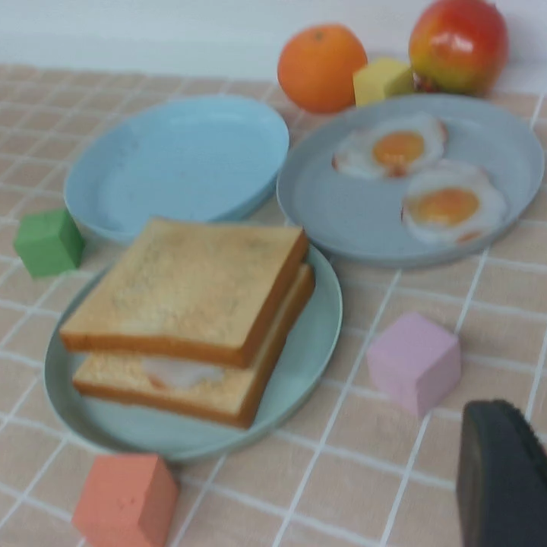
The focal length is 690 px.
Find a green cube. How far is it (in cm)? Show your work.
Position in the image: (49, 244)
Opposite edges: (15, 250), (81, 236)
Apparent span = sqrt((81 - 15)^2 + (250 - 236)^2) = 67 px
Actual span ≈ 4.8 cm
Distance = focal length * actual span / apparent span = 690 * 4.8 / 67 = 49.4 cm
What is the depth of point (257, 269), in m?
0.408
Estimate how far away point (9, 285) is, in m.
0.518
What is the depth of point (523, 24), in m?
0.574
